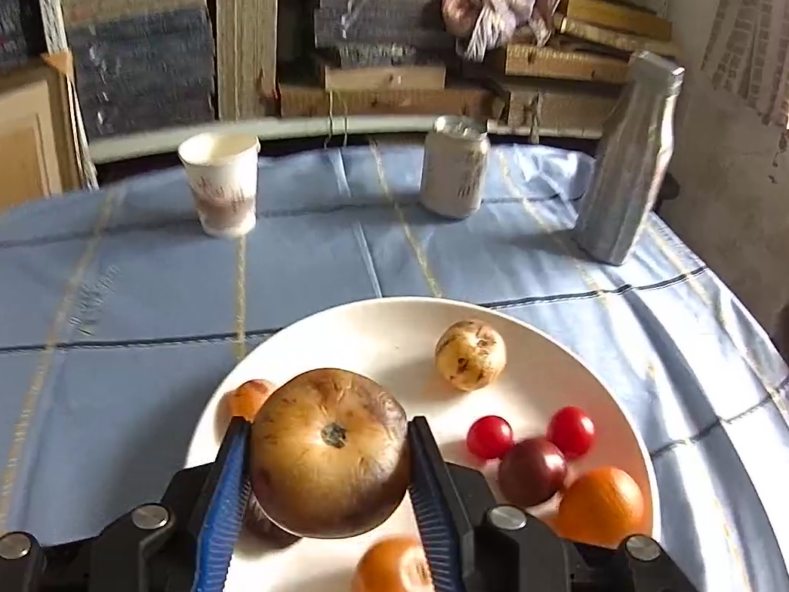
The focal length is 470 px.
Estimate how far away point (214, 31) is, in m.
1.024
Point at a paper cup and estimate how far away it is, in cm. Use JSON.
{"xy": [220, 180], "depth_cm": 38.2}
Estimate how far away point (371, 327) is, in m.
0.303
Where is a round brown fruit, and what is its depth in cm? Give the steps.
Location: (330, 452)
Endpoints: (250, 453), (406, 453)
Size in pixels = 406 − 250 = 156 px
Actual size ≈ 3.7 cm
Depth = focal length × actual size ÷ size in pixels = 470 × 3.7 ÷ 156 = 11.1 cm
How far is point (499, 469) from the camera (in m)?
0.222
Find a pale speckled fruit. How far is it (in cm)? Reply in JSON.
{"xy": [470, 354], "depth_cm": 26.3}
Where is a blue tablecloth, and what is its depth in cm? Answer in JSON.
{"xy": [32, 301], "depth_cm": 35.9}
